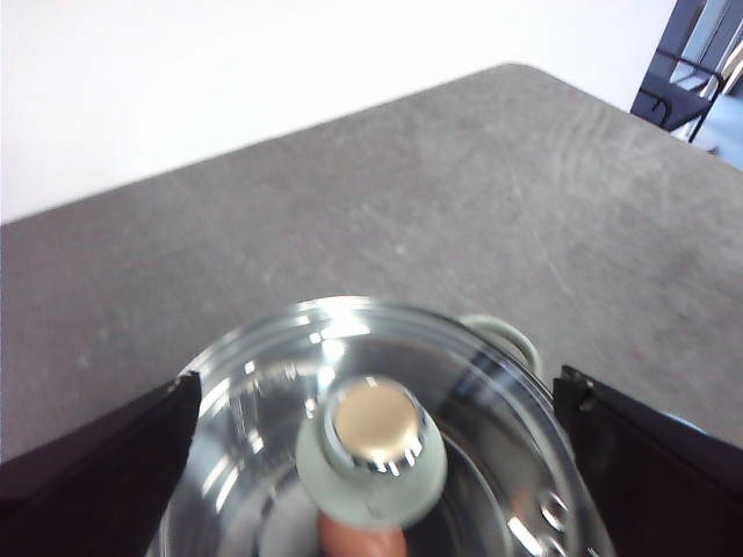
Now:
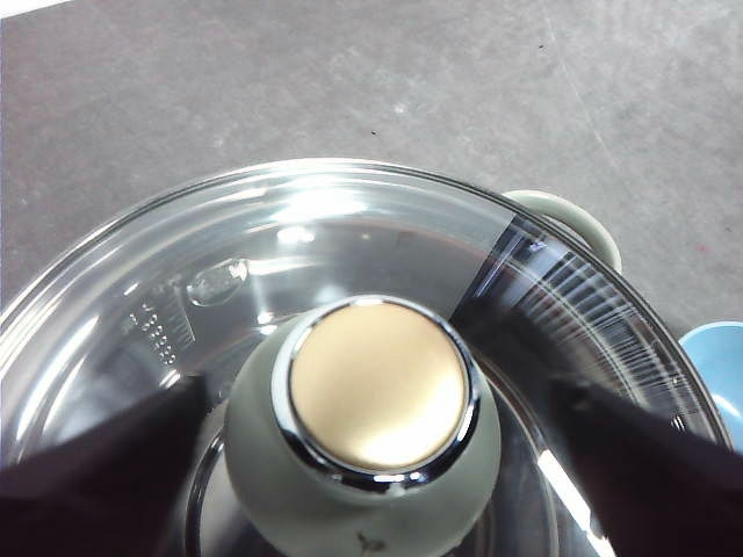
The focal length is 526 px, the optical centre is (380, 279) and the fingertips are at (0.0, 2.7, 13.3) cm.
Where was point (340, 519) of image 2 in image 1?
[362, 494]
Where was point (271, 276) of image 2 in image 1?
[312, 376]
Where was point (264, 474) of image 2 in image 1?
[321, 477]
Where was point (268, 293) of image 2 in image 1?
[311, 386]
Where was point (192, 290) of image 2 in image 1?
[260, 387]
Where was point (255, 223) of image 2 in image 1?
[306, 341]
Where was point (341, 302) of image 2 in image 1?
[361, 383]
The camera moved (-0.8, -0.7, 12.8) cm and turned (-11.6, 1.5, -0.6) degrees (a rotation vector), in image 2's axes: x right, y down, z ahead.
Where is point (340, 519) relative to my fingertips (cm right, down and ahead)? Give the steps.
Match in image 1: (362, 494)
Lens distortion: small
Without the rotation = (362, 494) rotated by (11.6, -1.5, 0.6) degrees = (348, 378)
Parallax in y = 378 - 519 = -141 px
Pixels from centre = 378 - 279 = 99 px
Depth = (focal length * move down - pixels from centre * move ahead) / parallax = (526 * (-0.7) - 99 * 12.8) / (-141) = (-368.2 - 1267.2) / (-141) = -1635.4 / (-141) = 11.6 cm
Right of the camera = (x - centre x) * depth / focal length = (340 - 380) * 11.6 / 526 = -0.9 cm
Down from the camera = (y - centre y) * depth / focal length = (519 - 279) * 11.6 / 526 = 5.3 cm
Offset = (right, down, depth) - fingertips = (-0.9, 5.3, 11.6) - (0.0, 2.7, 13.3) = (-0.9, 2.6, -1.7) cm
If I closed now, would that point be between the fingertips? no
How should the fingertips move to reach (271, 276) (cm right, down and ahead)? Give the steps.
Match in image 1: (312, 376)
Lens distortion: small
Without the rotation = (312, 376) rotated by (11.6, -1.5, 0.6) degrees = (299, 268)
Parallax in x = 299 - 271 = 28 px
Pixels from centre = 299 - 380 = -81 px
Depth = (focal length * move right - pixels from centre * move ahead) / parallax = (526 * (-0.8) - (-81) * 12.8) / 28 = (-420.8 - (-1036.8)) / 28 = 616 / 28 = 22.0 cm
Right of the camera = (x - centre x) * depth / focal length = (271 - 380) * 22.0 / 526 = -4.6 cm
Down from the camera = (y - centre y) * depth / focal length = (276 - 279) * 22.0 / 526 = -0.1 cm
Offset = (right, down, depth) - fingertips = (-4.6, -0.1, 22.0) - (0.0, 2.7, 13.3) = (-4.6, -2.8, 8.7) cm
If I closed now, would that point be between the fingertips? no
